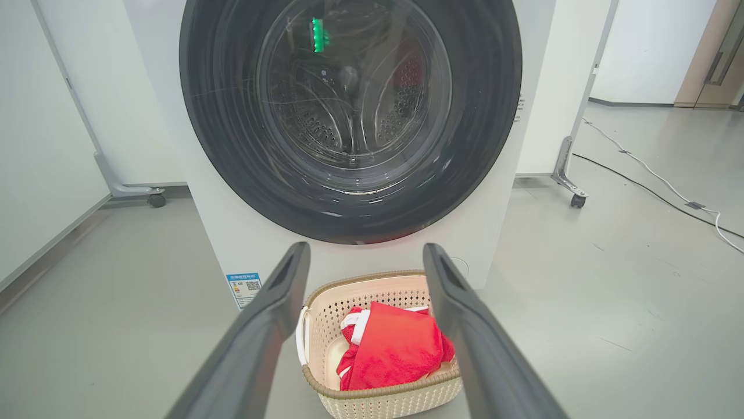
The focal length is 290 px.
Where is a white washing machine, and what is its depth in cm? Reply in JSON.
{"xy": [347, 103], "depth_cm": 46.4}
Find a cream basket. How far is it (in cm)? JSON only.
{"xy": [396, 288], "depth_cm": 55.9}
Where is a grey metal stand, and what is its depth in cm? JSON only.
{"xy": [120, 191], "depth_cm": 104.6}
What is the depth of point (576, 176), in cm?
129.8
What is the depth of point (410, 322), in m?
0.505
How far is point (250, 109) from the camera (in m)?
0.415
